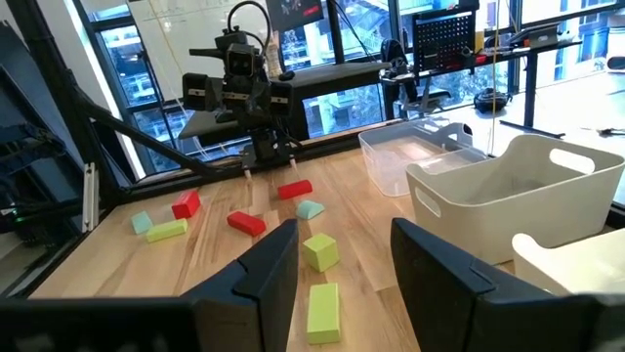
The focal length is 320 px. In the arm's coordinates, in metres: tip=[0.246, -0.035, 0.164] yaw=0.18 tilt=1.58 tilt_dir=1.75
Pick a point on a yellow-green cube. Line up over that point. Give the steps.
Yellow-green cube: at (319, 244)
Spot straight below the gripper: below the image
Error right in the image: about -0.036 m
Error up in the image: about 0.233 m
Image right, in the arm's axes = (cos(yaw), sin(yaw)) = (cos(0.18), sin(0.18)) = (0.984, 0.179)
Image up, in the arm's axes = (-sin(yaw), cos(yaw)) = (-0.179, 0.984)
Move = error right * image right + error up * image up = -0.036 * (0.984, 0.179) + 0.233 * (-0.179, 0.984) = (-0.077, 0.223) m
Target = tip + move = (0.246, -0.035) + (-0.077, 0.223) = (0.169, 0.188) m
Length of the move = sqrt((-0.077)^2 + 0.223^2) = 0.236 m
Lined up to begin with (within 0.02 m)? 0.236 >= 0.02, so no
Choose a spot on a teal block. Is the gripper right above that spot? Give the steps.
Teal block: at (309, 208)
Spot straight below the gripper: below the image
Error right in the image: about -0.056 m
Error up in the image: about 0.365 m
Image right, in the arm's axes = (cos(yaw), sin(yaw)) = (cos(0.18), sin(0.18)) = (0.984, 0.179)
Image up, in the arm's axes = (-sin(yaw), cos(yaw)) = (-0.179, 0.984)
Move = error right * image right + error up * image up = -0.056 * (0.984, 0.179) + 0.365 * (-0.179, 0.984) = (-0.120, 0.349) m
Target = tip + move = (0.246, -0.035) + (-0.120, 0.349) = (0.126, 0.314) m
Length of the move = sqrt((-0.120)^2 + 0.349^2) = 0.369 m
Lined up (within 0.02 m)? 0.369 >= 0.02, so no
